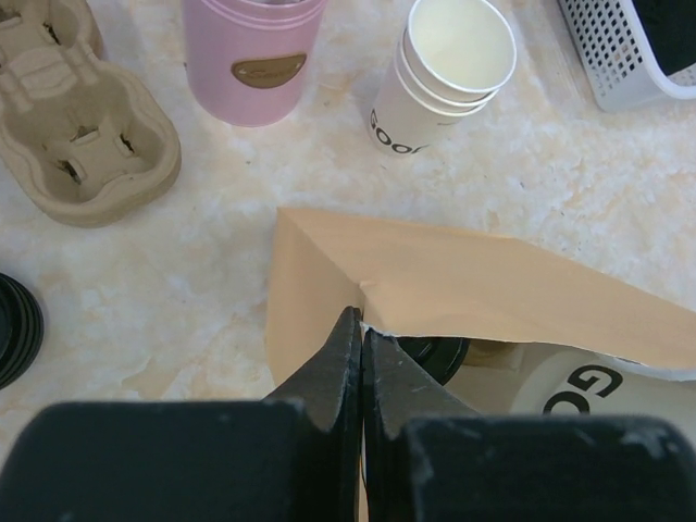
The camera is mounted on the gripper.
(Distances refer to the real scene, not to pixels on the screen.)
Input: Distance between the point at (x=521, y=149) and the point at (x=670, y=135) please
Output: 23.1 cm.
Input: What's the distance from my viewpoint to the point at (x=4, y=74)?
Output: 33.5 cm.
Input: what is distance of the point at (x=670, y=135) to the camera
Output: 57.8 cm.
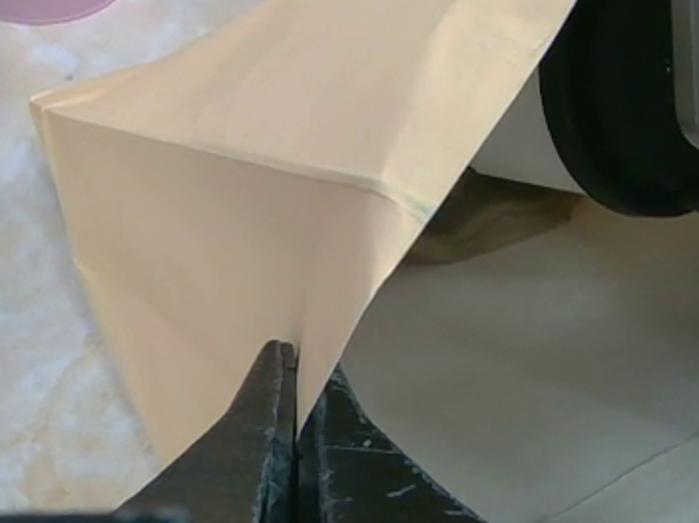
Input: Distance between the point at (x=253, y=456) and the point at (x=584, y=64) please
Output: 18.0 cm.
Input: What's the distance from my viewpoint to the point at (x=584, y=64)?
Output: 24.0 cm.
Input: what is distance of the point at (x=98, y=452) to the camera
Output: 34.0 cm.
